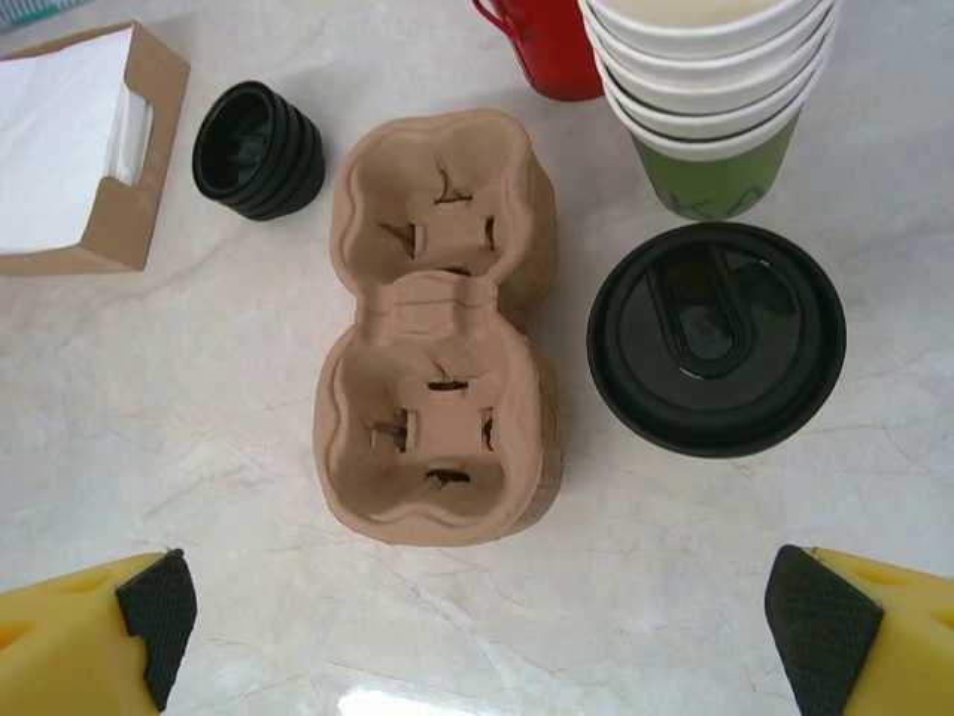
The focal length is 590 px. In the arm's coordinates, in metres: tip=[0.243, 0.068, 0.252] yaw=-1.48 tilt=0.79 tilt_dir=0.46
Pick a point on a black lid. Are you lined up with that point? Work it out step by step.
Black lid: pixel (717, 336)
Going straight down, the gripper lands at: (636, 536)
Offset right in the picture ≈ 0.046 m
Offset up in the picture ≈ 0.071 m
Picture right, in the arm's axes = (cos(yaw), sin(yaw)) = (cos(-1.48), sin(-1.48)) = (0.091, -0.996)
Picture up, in the arm's axes = (-sin(yaw), cos(yaw)) = (0.996, 0.091)
Move = offset right · picture right + offset up · picture up = 0.046 · (0.091, -0.996) + 0.071 · (0.996, 0.091) = (0.075, -0.039) m
Goal = tip + move = (0.243, 0.068) + (0.075, -0.039) = (0.318, 0.029) m
Distance to move = √(0.075² + (-0.039)²) = 0.085 m
Lined up (within 0.02 m)? 0.085 ≥ 0.02, so no
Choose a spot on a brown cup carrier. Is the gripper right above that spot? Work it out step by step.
Brown cup carrier: pixel (438, 451)
Going straight down, the gripper lands at: (636, 536)
Offset right in the picture ≈ -0.088 m
Offset up in the picture ≈ 0.044 m
Picture right, in the arm's axes = (cos(yaw), sin(yaw)) = (cos(-1.48), sin(-1.48)) = (0.091, -0.996)
Picture up, in the arm's axes = (-sin(yaw), cos(yaw)) = (0.996, 0.091)
Move = offset right · picture right + offset up · picture up = -0.088 · (0.091, -0.996) + 0.044 · (0.996, 0.091) = (0.036, 0.092) m
Goal = tip + move = (0.243, 0.068) + (0.036, 0.092) = (0.279, 0.160) m
Distance to move = √(0.036² + 0.092²) = 0.099 m
Lined up (within 0.02 m)? 0.099 ≥ 0.02, so no
